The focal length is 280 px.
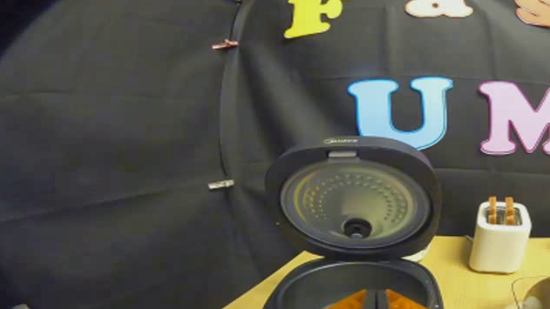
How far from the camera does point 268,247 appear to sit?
119.1 centimetres

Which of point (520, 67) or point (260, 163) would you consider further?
point (260, 163)

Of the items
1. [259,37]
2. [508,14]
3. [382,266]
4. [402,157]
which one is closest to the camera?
[402,157]

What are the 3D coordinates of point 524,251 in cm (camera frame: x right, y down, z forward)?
(54.4, 24.3, 39.7)

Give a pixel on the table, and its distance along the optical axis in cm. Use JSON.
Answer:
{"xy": [463, 292], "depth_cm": 41.2}

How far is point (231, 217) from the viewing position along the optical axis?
3.978 feet

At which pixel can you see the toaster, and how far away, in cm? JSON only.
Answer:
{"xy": [499, 238], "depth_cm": 42.7}

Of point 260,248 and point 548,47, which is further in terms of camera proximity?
point 260,248

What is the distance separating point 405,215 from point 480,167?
0.572 metres

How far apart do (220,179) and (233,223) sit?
22.8cm

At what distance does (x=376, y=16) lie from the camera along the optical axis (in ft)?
2.664

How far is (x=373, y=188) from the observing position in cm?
35.6

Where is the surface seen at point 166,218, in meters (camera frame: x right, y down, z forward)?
(-0.430, 0.248, 0.986)

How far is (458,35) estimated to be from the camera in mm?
681

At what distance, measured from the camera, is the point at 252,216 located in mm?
1197

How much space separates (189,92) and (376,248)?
957mm

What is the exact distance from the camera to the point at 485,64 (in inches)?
25.58

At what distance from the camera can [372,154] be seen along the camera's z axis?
302 millimetres

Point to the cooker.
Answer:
(351, 284)

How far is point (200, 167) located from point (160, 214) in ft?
0.874
